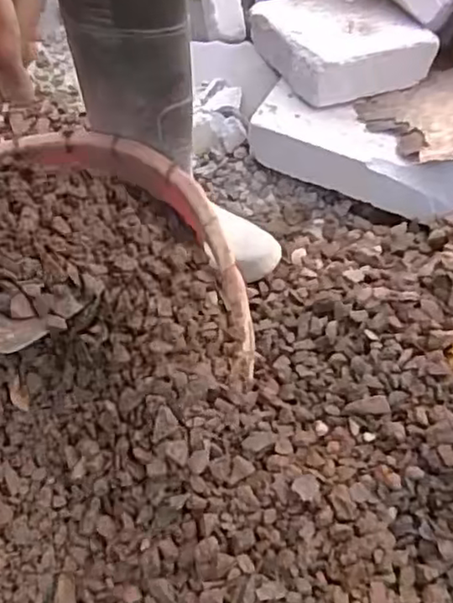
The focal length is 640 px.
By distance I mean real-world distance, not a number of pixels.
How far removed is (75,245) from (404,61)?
1.899ft

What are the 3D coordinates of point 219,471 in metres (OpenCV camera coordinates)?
(-0.007, 0.166, 0.626)

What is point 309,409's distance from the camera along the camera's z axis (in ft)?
2.257

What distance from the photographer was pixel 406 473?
0.613 metres

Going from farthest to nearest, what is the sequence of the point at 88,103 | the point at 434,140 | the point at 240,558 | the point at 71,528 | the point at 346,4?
the point at 346,4, the point at 434,140, the point at 88,103, the point at 71,528, the point at 240,558

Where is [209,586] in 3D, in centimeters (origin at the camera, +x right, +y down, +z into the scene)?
(-1.6, 25.6, 57.6)

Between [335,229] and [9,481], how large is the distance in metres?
0.563

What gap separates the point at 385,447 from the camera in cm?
63.0

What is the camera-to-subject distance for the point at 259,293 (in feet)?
2.690

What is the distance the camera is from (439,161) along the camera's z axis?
84.3 centimetres

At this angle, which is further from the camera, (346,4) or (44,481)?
(346,4)

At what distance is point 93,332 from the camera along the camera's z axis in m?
0.673

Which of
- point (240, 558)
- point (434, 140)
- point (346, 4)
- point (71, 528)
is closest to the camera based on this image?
point (240, 558)

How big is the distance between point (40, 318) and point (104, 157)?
27.1 cm

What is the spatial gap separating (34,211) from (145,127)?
0.173 metres

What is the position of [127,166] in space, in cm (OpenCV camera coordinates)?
(-12.4, -16.8, 79.8)

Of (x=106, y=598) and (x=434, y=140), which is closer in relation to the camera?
(x=106, y=598)

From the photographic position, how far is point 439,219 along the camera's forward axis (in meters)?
0.887

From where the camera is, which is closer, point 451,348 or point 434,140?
point 451,348

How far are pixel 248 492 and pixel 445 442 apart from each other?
192mm

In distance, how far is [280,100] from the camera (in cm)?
95.5

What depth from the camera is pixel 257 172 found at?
3.251 feet

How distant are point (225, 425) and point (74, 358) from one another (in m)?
0.181
